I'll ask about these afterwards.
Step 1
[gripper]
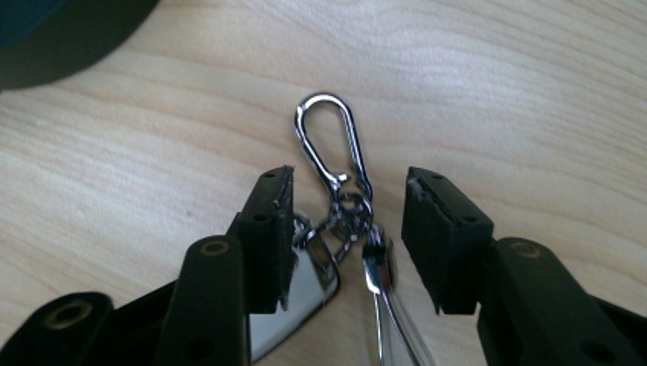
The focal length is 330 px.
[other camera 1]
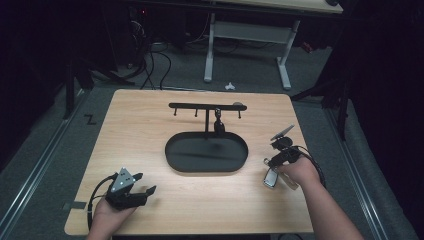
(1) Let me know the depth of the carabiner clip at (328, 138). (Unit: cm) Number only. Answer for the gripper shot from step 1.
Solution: 12.4
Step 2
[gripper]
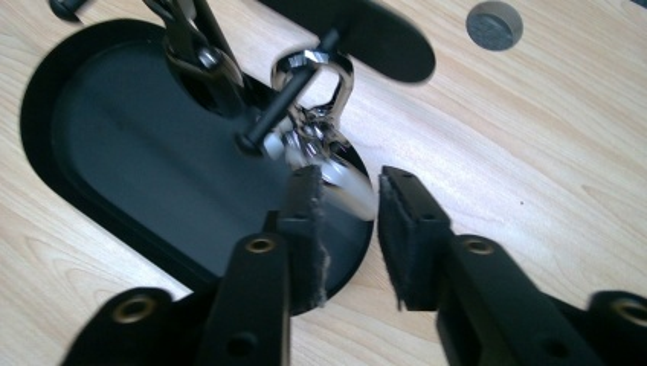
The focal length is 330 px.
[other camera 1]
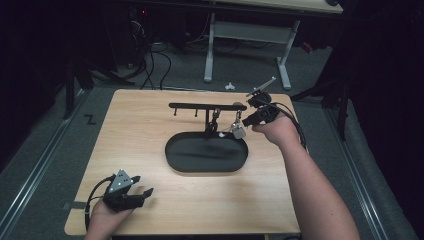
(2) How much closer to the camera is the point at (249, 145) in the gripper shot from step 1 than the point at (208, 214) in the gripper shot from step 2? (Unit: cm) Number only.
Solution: 14.3
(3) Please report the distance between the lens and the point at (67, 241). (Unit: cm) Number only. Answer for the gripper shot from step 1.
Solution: 12.7
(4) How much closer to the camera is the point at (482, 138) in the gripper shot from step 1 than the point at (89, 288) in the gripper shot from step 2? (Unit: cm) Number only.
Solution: 13.7
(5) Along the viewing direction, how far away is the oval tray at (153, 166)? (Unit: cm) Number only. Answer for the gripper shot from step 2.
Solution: 27.6
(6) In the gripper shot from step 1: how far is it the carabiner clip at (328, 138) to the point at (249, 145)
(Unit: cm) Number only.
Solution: 3.0
